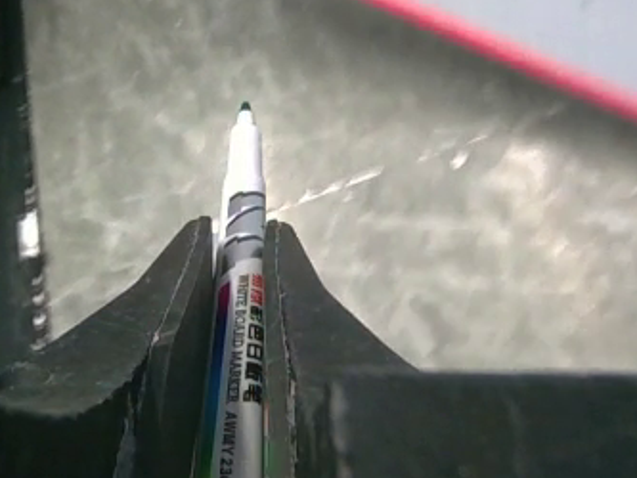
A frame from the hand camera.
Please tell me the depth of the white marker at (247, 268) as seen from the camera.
14.2 centimeters
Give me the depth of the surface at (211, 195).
43.7 centimeters
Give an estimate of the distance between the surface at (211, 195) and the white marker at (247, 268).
30.1 centimeters
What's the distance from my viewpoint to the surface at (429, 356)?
38.0 centimeters
